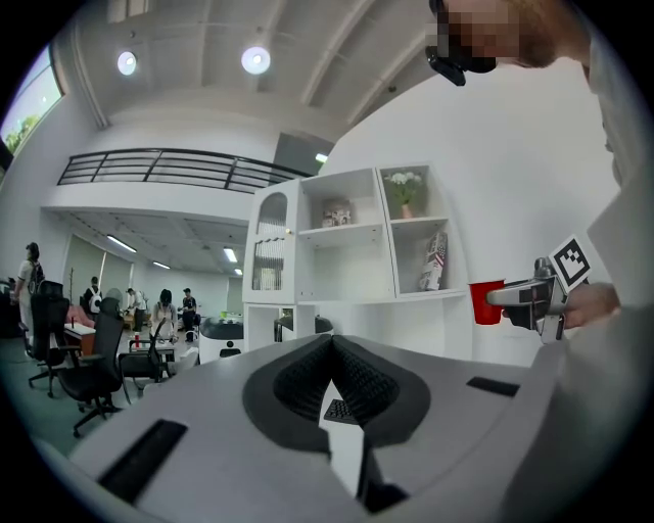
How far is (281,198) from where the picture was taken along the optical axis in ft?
2.543

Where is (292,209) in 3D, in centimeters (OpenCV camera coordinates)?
(-17.7, -24.5, 72.9)

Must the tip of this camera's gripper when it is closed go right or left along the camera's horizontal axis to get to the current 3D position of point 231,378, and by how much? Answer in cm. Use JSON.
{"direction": "left", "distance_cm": 5.0}

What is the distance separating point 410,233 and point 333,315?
144.0cm

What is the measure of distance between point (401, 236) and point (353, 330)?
3.464ft

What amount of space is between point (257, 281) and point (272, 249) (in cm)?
17.3

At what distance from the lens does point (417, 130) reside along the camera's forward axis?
30.78 inches

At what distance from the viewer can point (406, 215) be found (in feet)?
2.322

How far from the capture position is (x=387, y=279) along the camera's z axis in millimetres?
612

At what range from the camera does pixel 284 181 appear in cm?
282.5

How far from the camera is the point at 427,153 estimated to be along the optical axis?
0.717 metres

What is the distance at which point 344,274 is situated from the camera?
2.787 ft

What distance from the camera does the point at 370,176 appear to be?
0.741 metres

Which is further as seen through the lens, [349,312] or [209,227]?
[209,227]

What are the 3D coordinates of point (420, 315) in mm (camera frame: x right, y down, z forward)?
(540, 329, 802)

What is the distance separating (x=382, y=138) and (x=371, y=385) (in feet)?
5.469

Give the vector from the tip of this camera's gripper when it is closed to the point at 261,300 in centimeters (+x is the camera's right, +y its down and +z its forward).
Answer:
(-32.1, 13.8, 55.7)

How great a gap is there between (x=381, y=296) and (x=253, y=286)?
64.8cm

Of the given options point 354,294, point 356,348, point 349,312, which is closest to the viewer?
point 356,348

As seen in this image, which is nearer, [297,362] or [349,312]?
[297,362]

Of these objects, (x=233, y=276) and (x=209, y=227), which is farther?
(x=233, y=276)

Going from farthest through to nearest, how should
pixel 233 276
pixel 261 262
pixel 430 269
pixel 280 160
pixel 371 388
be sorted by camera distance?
pixel 233 276, pixel 280 160, pixel 261 262, pixel 430 269, pixel 371 388

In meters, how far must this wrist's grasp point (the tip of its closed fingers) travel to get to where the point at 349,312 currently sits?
1.485

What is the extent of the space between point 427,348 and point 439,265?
0.517m

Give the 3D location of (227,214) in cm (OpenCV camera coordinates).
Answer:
(-145.1, -65.4, 193.2)

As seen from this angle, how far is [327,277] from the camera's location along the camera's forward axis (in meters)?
0.873

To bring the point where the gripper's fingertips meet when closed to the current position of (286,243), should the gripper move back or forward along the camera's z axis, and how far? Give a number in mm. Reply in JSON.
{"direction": "forward", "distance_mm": 583}
